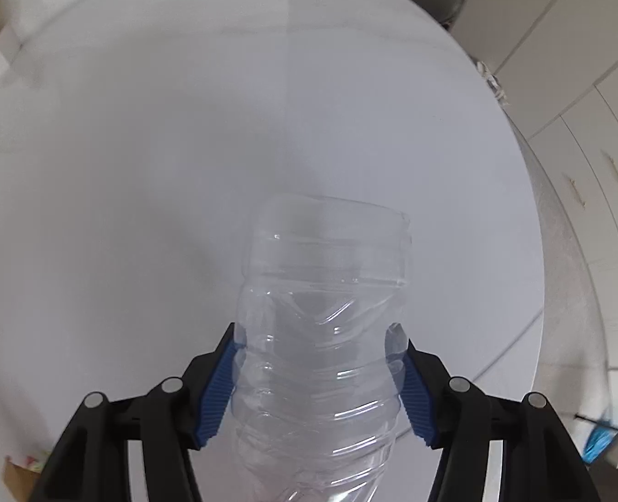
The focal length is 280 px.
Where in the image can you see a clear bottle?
(319, 377)

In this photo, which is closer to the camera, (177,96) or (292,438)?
(292,438)

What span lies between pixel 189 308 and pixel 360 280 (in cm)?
10.2

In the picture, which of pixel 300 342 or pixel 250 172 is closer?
pixel 300 342

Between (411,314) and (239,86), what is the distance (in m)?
0.210

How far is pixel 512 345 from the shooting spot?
164 mm

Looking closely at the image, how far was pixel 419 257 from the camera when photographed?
0.172m

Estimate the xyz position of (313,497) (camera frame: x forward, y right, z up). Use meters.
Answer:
(0.126, 0.002, -0.153)

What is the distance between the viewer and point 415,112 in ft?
0.661

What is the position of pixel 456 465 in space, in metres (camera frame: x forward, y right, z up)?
(0.042, 0.032, -0.047)

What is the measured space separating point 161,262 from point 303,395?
11.7 cm

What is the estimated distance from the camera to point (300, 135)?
0.610ft

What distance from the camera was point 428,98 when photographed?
20.7 centimetres

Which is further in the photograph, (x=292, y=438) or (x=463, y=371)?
(x=463, y=371)

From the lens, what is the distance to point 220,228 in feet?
0.546

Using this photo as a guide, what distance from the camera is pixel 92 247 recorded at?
0.511ft

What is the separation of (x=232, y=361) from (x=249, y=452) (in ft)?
0.271

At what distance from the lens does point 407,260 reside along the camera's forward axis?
0.170 m
